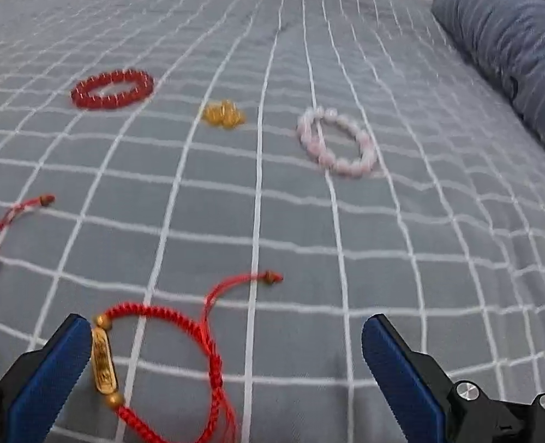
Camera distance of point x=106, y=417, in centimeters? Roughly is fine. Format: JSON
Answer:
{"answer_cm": 11}
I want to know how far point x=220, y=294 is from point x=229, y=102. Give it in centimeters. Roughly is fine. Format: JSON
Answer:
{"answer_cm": 18}
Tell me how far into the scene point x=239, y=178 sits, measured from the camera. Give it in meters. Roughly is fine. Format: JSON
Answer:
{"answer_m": 0.21}
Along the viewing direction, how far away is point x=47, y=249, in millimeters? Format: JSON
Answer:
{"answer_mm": 149}
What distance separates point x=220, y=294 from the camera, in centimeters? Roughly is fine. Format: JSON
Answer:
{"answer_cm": 16}
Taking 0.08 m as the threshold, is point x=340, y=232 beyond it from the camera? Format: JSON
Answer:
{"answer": true}
